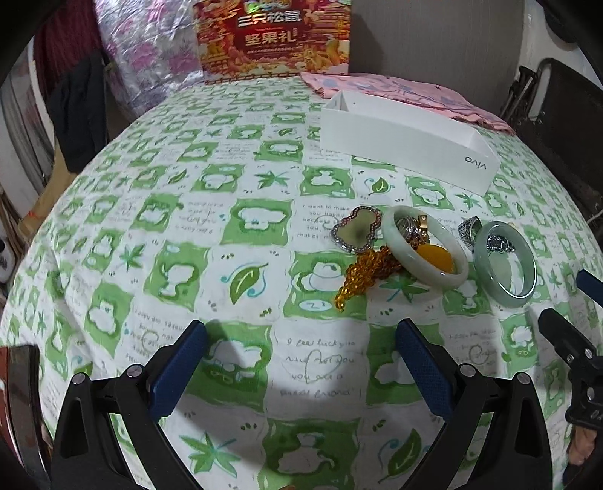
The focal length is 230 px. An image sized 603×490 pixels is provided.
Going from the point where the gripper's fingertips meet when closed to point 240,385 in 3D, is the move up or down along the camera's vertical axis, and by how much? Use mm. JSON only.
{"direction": "down", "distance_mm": 27}

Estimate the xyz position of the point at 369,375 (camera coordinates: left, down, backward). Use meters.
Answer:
(-0.032, 0.057, -0.098)

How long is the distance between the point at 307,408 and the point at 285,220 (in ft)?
0.39

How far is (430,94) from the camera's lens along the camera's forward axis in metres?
0.42

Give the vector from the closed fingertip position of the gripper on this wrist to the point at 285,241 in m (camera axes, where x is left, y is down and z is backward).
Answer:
(0.011, -0.044, -0.017)

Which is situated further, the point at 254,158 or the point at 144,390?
the point at 254,158

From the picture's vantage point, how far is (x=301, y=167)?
19.7 centimetres

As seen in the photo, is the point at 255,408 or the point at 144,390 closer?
the point at 144,390

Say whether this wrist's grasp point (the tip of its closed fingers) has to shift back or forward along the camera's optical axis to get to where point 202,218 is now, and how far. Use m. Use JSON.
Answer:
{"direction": "forward", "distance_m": 0.030}

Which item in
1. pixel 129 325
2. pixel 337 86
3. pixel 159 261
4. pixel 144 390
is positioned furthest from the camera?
pixel 337 86

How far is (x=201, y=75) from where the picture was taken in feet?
1.79

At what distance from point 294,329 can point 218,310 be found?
43mm

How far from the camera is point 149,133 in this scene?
0.28 m

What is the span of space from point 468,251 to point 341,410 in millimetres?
144

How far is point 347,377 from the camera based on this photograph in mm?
99

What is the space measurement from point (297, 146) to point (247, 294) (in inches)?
6.54

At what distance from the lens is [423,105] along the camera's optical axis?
31.9 centimetres

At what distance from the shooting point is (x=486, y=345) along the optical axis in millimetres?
101

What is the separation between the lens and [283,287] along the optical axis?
128mm

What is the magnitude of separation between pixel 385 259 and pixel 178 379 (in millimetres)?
119

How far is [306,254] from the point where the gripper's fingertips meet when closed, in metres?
0.04

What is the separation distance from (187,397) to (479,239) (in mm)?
210

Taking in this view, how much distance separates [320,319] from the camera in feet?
0.39

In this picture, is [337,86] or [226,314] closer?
[226,314]

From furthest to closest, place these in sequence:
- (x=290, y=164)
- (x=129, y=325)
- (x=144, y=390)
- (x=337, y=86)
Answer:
(x=337, y=86), (x=290, y=164), (x=129, y=325), (x=144, y=390)

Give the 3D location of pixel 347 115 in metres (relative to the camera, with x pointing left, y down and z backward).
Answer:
(-0.041, -0.130, -0.182)

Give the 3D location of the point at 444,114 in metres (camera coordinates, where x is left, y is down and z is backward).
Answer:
(-0.271, -0.272, -0.319)
